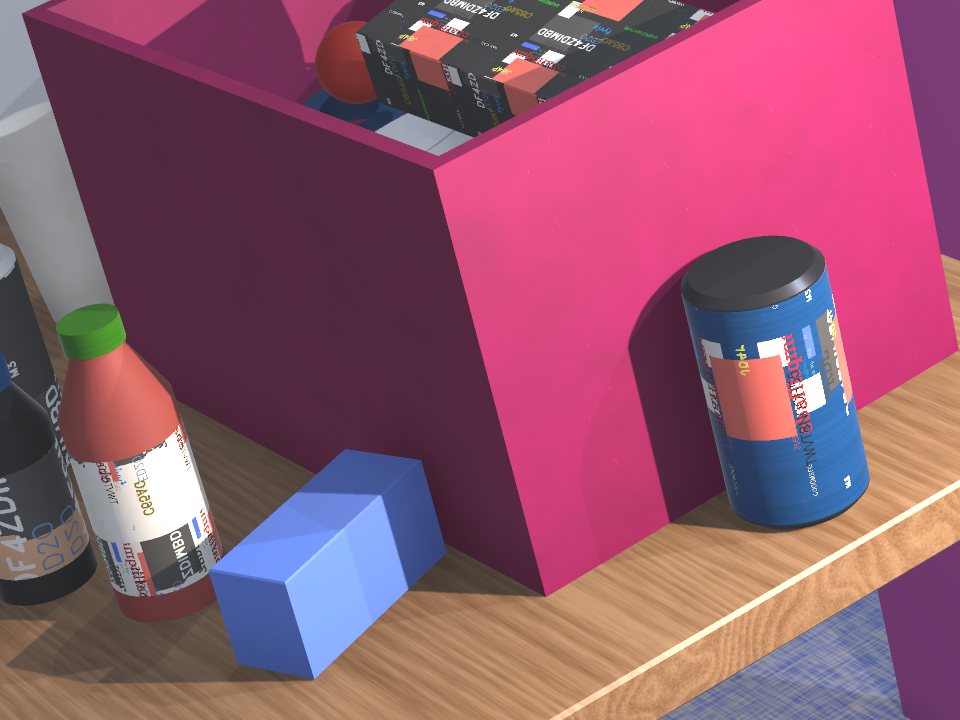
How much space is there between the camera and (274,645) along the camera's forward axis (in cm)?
151.2

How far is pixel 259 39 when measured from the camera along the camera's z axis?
5.898 ft

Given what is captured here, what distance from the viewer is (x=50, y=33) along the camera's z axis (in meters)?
1.702

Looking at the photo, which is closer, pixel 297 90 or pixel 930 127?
pixel 297 90

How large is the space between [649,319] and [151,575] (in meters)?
0.267

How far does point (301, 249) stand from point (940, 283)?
1.022 feet

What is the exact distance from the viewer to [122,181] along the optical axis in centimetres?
171.3

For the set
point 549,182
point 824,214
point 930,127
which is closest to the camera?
point 549,182

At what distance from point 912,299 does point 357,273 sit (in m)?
0.276

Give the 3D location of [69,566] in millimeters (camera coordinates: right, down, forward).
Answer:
(-200, 101, 1627)

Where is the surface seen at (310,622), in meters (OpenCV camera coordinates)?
(-0.076, 0.118, 1.501)

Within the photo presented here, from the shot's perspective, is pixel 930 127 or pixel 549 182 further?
pixel 930 127

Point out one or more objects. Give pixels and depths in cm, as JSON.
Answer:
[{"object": "bottle", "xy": [135, 471], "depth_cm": 154.8}]

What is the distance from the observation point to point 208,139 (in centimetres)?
160.2

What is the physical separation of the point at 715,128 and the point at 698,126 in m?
0.010

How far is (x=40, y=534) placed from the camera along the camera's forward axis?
1.613 m

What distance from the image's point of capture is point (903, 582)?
2.655 metres

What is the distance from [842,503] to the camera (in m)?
1.521
